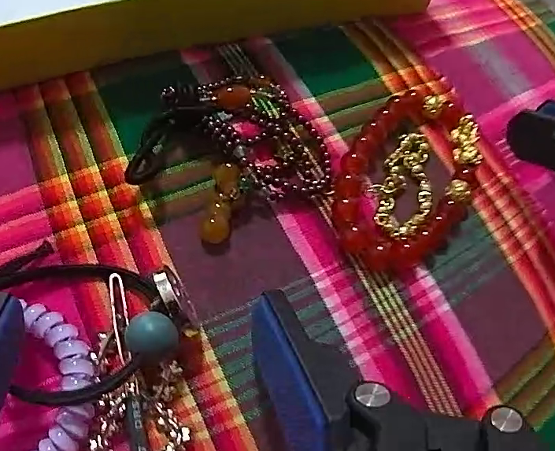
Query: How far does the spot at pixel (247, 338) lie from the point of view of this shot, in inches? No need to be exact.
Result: About 5 inches from the camera.
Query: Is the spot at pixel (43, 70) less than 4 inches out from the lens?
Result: Nope.
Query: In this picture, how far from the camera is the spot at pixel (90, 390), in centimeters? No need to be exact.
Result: Estimated at 10 centimeters.
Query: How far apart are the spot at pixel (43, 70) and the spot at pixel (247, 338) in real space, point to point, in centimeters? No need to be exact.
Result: Just about 12 centimeters.
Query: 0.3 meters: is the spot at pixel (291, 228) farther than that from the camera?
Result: Nope.
